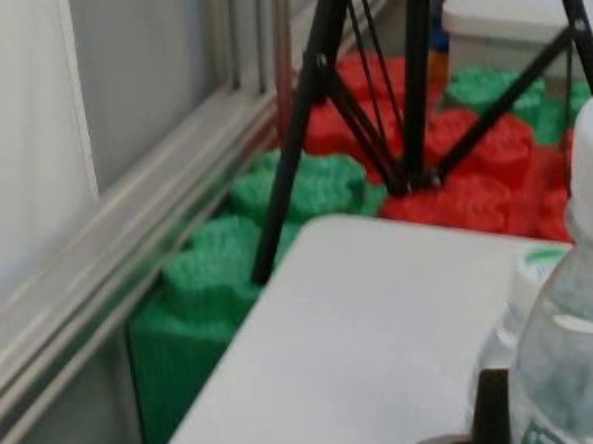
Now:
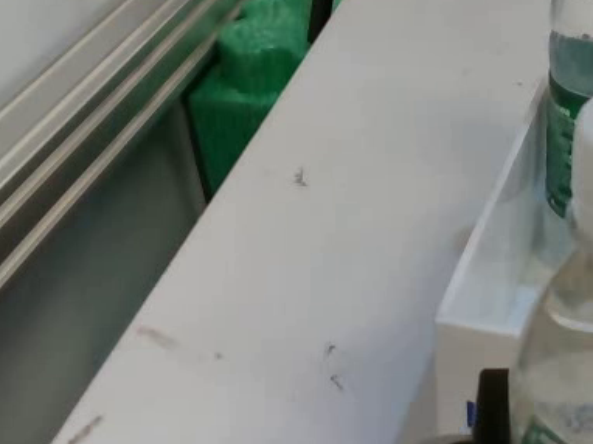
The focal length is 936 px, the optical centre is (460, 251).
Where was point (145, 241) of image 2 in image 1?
out of view
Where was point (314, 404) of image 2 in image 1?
out of view
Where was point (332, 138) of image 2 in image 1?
[264, 424]
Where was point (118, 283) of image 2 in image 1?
out of view
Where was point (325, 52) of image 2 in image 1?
[265, 316]
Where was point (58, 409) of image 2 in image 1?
out of view
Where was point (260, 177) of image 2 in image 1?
out of view
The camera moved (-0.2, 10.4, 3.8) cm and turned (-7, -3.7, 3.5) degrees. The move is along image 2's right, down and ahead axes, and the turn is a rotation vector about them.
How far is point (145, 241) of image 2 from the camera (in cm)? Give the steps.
Match in image 1: out of view, so can't triangulate
Estimated depth ≈ 85.4 cm
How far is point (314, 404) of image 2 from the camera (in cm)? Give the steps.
Match in image 1: out of view, so can't triangulate
Estimated depth ≈ 37.5 cm
